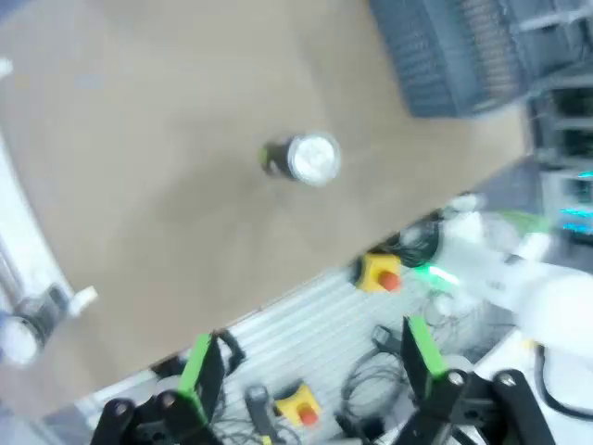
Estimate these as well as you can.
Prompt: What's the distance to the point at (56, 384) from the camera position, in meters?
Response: 0.40m

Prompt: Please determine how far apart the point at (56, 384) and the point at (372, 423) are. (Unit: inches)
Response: 32in

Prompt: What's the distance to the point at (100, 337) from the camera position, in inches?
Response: 17in

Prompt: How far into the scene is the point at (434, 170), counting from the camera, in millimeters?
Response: 560mm

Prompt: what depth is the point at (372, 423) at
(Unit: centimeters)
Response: 86cm

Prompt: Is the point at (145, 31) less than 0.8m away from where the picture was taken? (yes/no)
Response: yes

